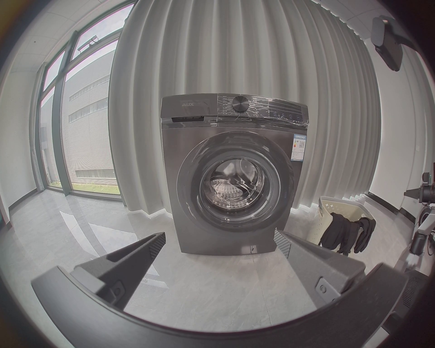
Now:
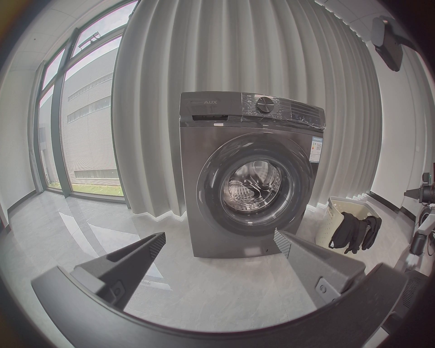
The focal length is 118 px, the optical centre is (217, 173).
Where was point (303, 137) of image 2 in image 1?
[283, 135]
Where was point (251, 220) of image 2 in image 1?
[233, 218]
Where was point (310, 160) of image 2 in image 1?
[293, 158]
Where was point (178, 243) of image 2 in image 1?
[168, 239]
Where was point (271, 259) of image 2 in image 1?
[257, 258]
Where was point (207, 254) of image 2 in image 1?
[193, 251]
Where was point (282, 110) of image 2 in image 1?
[259, 108]
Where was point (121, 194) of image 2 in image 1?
[118, 192]
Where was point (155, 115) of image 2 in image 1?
[148, 117]
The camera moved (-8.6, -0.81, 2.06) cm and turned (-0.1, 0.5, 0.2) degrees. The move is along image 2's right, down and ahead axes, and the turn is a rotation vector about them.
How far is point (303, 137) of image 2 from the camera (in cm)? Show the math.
In image 1: (283, 135)
Lens distortion: too large to triangulate
Depth ≈ 38.4 cm
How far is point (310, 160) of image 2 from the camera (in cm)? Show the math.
In image 1: (293, 158)
Lens distortion: too large to triangulate
Depth ≈ 41.5 cm
